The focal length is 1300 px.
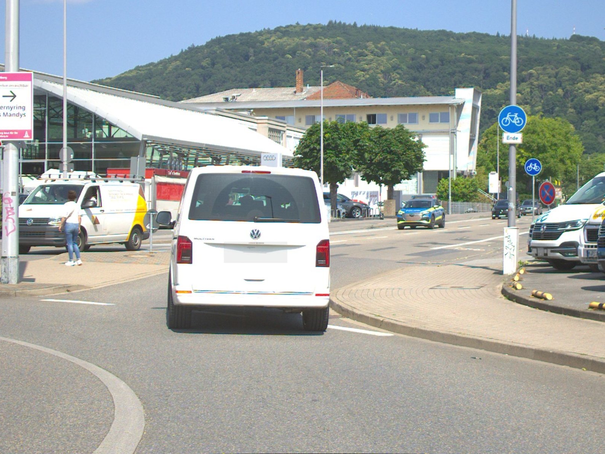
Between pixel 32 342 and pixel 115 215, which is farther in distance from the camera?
pixel 115 215

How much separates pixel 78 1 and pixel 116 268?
20641mm

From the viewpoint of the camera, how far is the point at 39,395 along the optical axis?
31.4ft

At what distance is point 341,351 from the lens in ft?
43.9

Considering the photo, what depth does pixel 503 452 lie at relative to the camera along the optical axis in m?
8.02

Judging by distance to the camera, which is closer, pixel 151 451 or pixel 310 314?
pixel 151 451

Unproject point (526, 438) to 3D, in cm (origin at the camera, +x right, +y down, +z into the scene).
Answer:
(148, 139, 858)

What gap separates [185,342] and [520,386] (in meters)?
4.34

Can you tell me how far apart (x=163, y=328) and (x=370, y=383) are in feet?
16.2

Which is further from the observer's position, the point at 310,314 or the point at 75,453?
the point at 310,314

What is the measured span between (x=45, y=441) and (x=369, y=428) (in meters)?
2.24

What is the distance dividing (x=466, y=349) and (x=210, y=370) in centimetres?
367

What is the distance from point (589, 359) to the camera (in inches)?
486

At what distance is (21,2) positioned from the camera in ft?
74.8

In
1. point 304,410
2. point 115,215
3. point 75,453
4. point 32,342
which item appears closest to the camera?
point 75,453

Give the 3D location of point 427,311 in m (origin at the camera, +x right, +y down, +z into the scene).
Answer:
(1.71, 1.14, 17.67)

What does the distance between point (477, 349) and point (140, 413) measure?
6.16 meters

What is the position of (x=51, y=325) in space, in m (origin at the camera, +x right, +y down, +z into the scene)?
(-3.02, 1.18, 15.65)

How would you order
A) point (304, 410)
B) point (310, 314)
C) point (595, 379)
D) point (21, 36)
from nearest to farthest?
1. point (304, 410)
2. point (595, 379)
3. point (310, 314)
4. point (21, 36)

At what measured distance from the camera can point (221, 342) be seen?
1421 cm

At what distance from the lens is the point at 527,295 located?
19022mm

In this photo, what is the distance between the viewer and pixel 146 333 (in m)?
14.8

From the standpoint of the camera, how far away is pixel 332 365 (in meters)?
12.2
